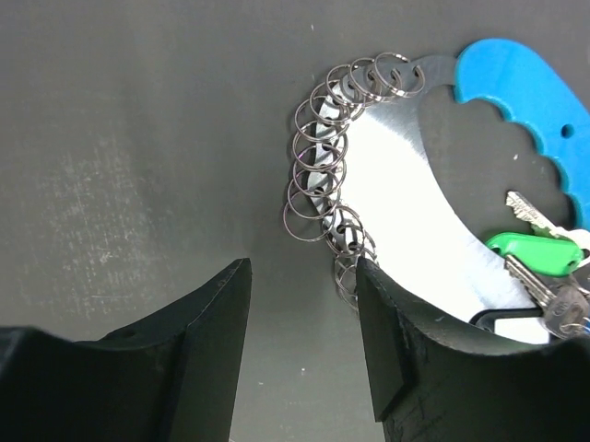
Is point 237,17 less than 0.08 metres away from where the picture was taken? no
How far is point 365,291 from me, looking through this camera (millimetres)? 129 millimetres
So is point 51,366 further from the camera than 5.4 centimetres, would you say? no
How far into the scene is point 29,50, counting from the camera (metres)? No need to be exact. 0.13 metres
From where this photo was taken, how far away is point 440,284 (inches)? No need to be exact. 7 inches
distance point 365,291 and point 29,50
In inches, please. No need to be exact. 6 inches
